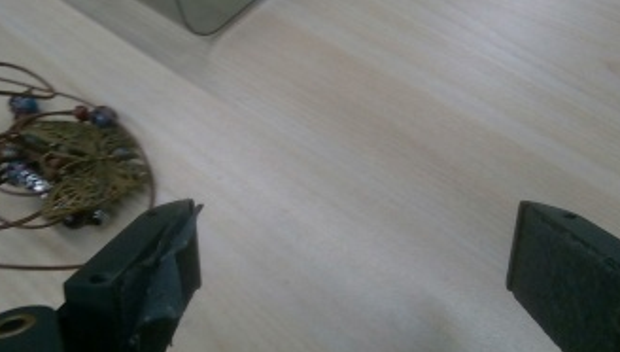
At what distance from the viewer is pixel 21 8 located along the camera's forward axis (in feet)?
0.658

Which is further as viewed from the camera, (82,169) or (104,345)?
(82,169)

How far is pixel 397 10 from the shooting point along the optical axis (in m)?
0.196

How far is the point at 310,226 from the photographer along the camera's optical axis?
5.62 inches

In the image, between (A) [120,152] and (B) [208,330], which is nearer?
(B) [208,330]

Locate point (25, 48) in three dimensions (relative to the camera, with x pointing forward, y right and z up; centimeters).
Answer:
(18.7, -12.8, 5.7)

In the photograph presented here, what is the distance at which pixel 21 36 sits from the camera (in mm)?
191

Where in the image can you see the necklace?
[48, 165]

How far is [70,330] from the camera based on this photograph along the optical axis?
6.1 centimetres

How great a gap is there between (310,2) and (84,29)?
0.348 feet

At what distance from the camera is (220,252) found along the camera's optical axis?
139 mm

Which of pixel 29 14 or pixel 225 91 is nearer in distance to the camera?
pixel 225 91

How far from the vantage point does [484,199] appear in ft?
0.483

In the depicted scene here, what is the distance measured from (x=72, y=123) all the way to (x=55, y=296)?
2.43 inches

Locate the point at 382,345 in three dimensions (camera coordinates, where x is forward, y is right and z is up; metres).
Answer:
(0.123, 0.022, -0.052)

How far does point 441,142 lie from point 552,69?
6.6 cm

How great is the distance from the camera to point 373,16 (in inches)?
7.65

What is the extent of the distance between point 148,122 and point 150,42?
4.5cm
